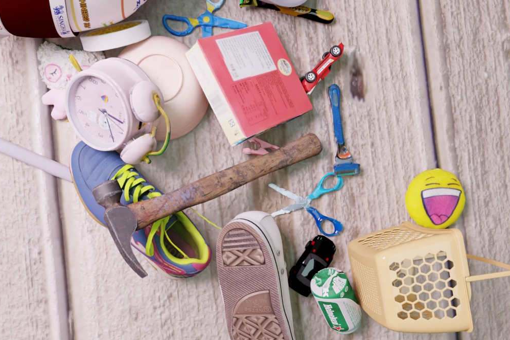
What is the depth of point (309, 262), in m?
0.667
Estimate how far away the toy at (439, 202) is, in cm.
70.8
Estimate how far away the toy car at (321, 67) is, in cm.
69.7
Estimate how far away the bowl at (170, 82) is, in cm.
65.1
